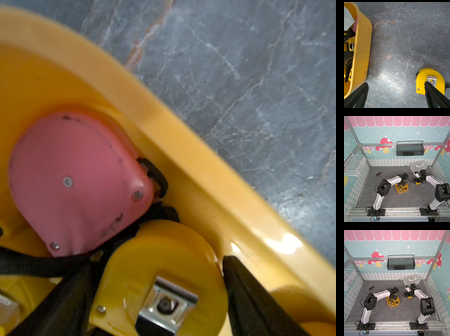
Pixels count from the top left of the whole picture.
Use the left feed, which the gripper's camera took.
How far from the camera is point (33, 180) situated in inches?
2.94

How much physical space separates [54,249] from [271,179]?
10.8 cm

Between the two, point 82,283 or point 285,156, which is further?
point 285,156

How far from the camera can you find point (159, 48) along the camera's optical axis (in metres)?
0.089

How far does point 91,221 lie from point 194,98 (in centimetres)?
7.1

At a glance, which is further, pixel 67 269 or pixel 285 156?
pixel 285 156

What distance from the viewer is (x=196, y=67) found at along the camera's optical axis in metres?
0.091

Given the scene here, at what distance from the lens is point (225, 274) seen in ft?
0.296

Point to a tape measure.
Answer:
(175, 247)

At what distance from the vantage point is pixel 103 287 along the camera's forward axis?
0.254 feet

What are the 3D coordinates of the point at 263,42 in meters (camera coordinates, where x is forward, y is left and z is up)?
(0.088, -0.044, 0.054)

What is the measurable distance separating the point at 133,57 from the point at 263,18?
0.202ft

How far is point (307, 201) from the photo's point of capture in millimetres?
101

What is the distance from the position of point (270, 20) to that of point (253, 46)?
0.038ft

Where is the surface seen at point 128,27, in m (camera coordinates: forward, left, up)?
(0.088, 0.019, 0.063)

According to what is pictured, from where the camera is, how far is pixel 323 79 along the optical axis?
0.090 m

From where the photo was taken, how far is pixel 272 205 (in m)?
0.101
